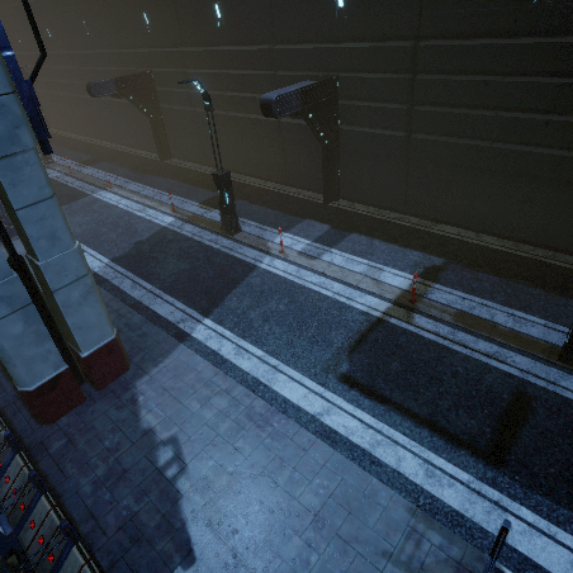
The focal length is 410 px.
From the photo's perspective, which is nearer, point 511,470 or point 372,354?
point 511,470

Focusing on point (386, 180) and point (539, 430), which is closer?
point (539, 430)

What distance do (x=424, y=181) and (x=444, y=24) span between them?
494 cm

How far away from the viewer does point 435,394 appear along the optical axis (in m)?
8.98

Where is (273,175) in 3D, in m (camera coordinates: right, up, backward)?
(-0.67, 5.45, -19.40)

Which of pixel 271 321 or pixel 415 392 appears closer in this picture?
pixel 415 392

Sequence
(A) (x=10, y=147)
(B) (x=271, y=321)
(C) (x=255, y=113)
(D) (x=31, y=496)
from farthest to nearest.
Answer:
(C) (x=255, y=113)
(B) (x=271, y=321)
(D) (x=31, y=496)
(A) (x=10, y=147)

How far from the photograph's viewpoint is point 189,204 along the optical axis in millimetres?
18156

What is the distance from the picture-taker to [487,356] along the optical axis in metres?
9.71

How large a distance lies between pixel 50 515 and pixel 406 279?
1010 centimetres

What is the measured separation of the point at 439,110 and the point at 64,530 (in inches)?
550

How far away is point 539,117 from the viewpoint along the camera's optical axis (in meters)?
11.2

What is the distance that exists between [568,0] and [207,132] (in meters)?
15.9

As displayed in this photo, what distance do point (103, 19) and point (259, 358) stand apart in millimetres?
22854

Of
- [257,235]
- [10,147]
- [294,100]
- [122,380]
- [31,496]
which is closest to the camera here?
[10,147]

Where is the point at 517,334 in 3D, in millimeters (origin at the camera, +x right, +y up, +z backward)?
(5616, -1119, -10179)

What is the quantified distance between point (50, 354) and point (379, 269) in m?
9.24

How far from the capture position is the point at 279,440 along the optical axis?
839 centimetres

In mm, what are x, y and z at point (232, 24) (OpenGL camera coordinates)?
(-2297, 11112, -16368)

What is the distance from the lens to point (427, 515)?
7.11 metres

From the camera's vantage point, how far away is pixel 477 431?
8241 mm

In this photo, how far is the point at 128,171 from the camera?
22.6m

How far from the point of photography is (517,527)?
6.87m
